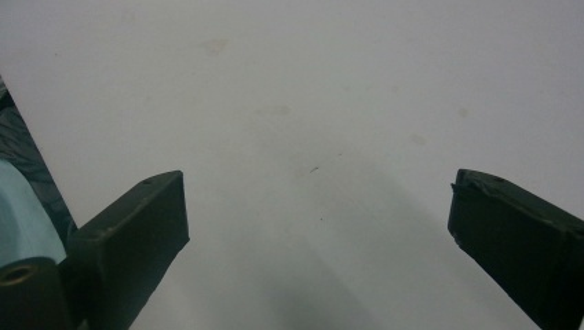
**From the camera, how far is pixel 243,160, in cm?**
19 centimeters

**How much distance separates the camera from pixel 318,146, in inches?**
8 inches

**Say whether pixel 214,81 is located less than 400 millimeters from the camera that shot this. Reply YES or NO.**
YES

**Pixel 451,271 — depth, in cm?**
15 centimeters

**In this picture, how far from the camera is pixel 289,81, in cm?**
22 centimeters

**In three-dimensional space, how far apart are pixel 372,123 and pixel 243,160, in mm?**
90 millimeters

